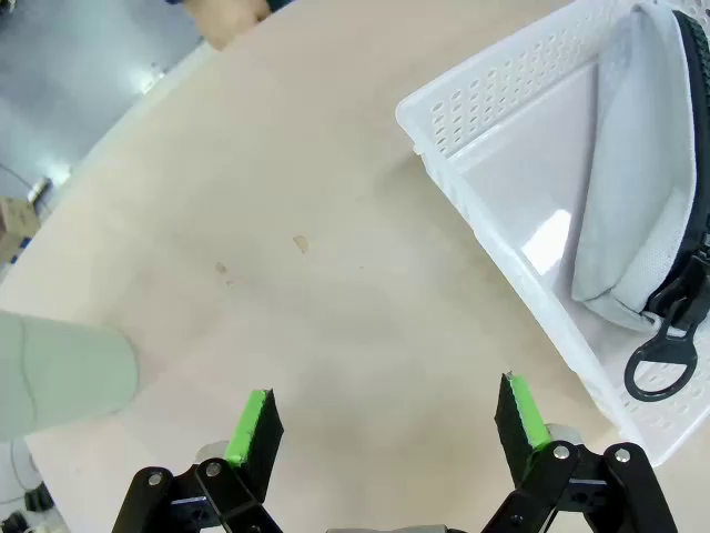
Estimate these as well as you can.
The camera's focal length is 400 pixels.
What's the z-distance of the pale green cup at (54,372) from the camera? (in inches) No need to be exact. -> Looking through the camera, the pale green cup at (54,372) is about 7 in away.
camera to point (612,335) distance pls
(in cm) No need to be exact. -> From where the picture was taken, point (612,335) is about 22 cm away.
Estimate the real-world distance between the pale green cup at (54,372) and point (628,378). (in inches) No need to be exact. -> The real-world distance between the pale green cup at (54,372) and point (628,378) is approximately 12 in.
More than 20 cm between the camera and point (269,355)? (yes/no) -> yes
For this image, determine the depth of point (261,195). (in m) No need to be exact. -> Point (261,195) appears at a camera distance of 0.27 m.
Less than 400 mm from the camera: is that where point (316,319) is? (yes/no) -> yes
